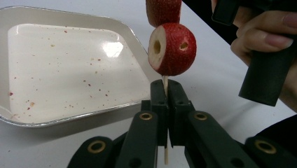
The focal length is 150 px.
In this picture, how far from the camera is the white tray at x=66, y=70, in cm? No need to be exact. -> 16 centimetres or so.
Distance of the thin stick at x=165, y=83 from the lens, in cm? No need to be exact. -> 9 centimetres, roughly.
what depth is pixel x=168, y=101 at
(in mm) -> About 88 millimetres from the camera.
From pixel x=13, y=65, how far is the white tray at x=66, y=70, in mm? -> My estimate is 43 millimetres.
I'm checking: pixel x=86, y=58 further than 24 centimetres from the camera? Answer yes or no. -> no
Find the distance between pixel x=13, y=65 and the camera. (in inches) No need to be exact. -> 5 inches.
